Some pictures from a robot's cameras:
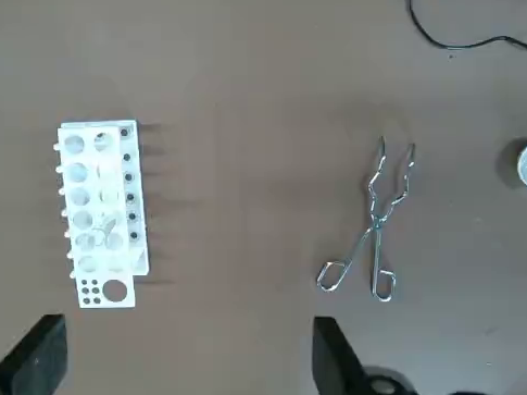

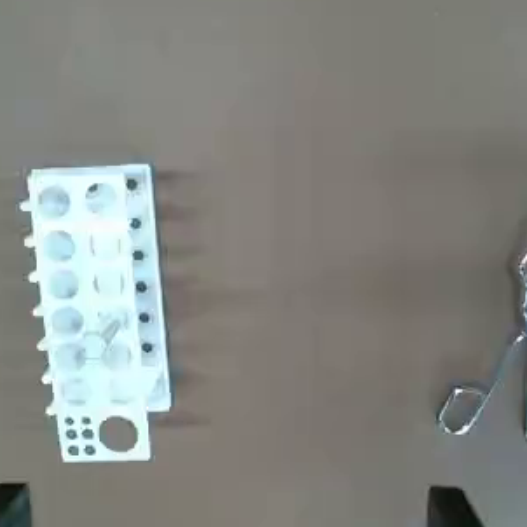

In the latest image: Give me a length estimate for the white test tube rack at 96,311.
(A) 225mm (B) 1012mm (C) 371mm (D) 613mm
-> (A) 225mm
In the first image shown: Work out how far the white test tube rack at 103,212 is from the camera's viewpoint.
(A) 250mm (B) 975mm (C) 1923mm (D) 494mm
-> (D) 494mm
